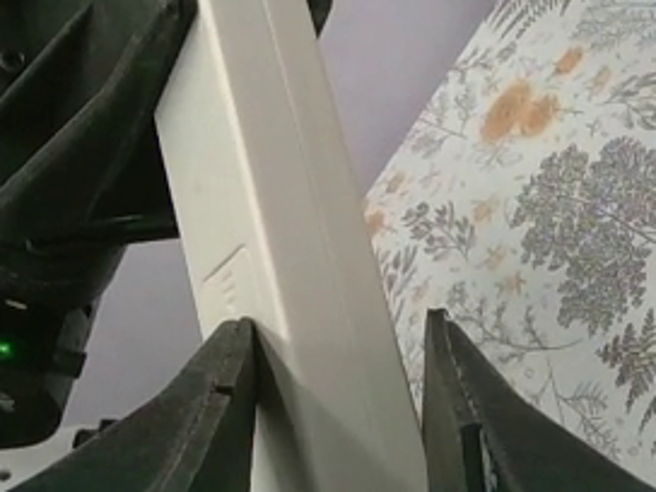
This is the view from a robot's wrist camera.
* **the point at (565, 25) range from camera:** 594 mm
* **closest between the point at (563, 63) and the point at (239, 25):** The point at (239, 25)
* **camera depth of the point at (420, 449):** 139 mm
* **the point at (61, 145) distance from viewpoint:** 184 mm
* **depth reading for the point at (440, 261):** 585 mm
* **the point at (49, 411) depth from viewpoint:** 348 mm
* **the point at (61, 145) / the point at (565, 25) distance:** 473 mm
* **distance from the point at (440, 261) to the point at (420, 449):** 450 mm
